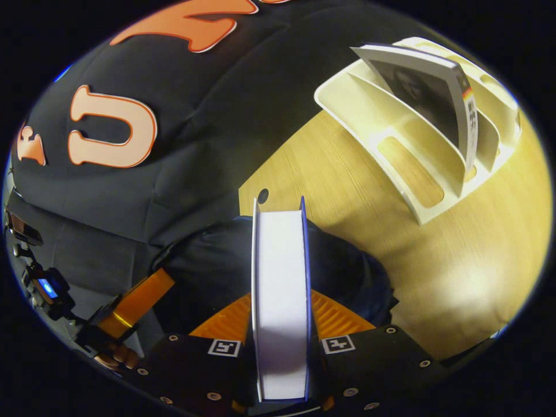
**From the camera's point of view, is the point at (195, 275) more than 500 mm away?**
No.

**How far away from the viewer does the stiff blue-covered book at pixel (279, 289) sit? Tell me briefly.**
Looks like 109 mm.

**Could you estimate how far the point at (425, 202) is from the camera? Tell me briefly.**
237 mm or so.

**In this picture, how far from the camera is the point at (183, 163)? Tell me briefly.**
I'd say 482 mm.

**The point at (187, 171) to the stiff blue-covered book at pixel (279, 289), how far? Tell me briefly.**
My estimate is 532 mm.

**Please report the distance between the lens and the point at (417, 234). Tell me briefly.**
247 mm or so.

